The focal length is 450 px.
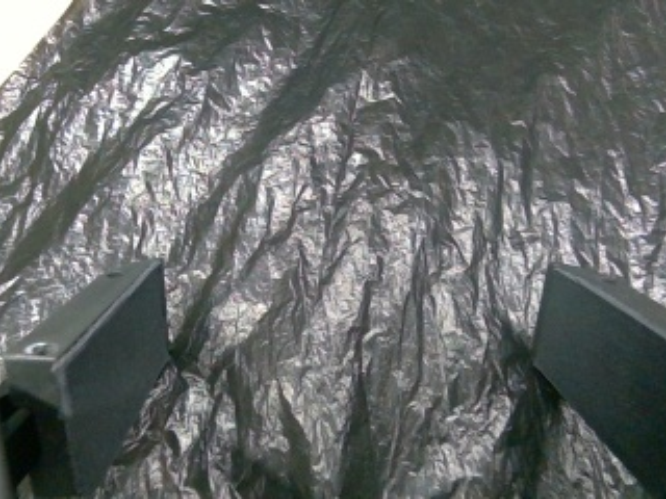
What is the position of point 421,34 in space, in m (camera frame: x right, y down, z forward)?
(0.032, -0.079, 0.167)

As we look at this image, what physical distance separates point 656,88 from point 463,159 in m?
0.076

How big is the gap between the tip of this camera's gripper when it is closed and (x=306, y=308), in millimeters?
12

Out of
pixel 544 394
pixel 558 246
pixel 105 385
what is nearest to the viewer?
pixel 105 385

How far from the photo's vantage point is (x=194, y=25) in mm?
162

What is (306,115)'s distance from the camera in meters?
0.144

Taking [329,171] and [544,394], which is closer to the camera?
[544,394]

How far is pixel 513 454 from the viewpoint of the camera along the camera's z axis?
0.340 feet

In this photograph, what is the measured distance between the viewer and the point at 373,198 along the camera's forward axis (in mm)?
132

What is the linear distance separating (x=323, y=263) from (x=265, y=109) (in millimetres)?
58

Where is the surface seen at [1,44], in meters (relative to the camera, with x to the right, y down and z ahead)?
(-0.117, -0.072, 0.151)

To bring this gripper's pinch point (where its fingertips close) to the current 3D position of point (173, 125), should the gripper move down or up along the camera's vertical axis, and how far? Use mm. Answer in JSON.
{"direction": "up", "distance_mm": 46}

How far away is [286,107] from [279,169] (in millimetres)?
26

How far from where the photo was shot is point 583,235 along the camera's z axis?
0.128 meters

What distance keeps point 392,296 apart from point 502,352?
0.097 ft

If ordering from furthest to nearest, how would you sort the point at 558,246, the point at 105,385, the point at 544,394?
the point at 558,246 → the point at 544,394 → the point at 105,385

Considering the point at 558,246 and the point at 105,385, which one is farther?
the point at 558,246

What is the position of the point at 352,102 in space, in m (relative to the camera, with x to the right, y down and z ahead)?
(0.006, -0.048, 0.149)

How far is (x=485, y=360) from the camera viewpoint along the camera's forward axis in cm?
10.8

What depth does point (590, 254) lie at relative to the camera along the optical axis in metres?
0.126

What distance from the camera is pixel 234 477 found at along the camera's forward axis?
3.84 inches

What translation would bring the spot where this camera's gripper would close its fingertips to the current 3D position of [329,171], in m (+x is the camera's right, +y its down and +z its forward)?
(-0.003, -0.030, 0.022)

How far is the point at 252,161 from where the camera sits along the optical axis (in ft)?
0.438

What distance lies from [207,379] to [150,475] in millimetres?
22

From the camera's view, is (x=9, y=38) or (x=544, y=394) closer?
(x=544, y=394)

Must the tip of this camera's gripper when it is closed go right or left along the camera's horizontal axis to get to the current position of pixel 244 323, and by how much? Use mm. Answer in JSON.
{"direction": "left", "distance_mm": 24}

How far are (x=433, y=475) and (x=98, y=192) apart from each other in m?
0.114
